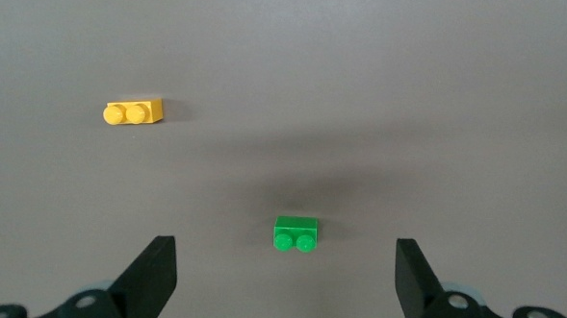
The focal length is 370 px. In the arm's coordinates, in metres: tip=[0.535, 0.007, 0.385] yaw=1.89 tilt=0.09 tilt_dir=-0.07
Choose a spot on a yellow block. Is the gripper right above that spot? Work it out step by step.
Yellow block: pixel (120, 112)
Going straight down, the gripper lands at: (312, 102)
Offset right in the picture: about -0.262 m
Offset up in the picture: about -0.002 m
Picture right, in the arm's axes = (cos(yaw), sin(yaw)) = (cos(1.89), sin(1.89)) = (-0.314, 0.949)
Picture up, in the arm's axes = (-sin(yaw), cos(yaw)) = (-0.949, -0.314)
Move = offset right * picture right + offset up * picture up = -0.262 * (-0.314, 0.949) + (-0.002) * (-0.949, -0.314) = (0.084, -0.248) m
Goal = tip + move = (0.535, 0.007) + (0.084, -0.248) = (0.619, -0.241) m
Distance to move = sqrt(0.084^2 + (-0.248)^2) = 0.262 m
Lined up (within 0.02 m)? 0.262 >= 0.02, so no
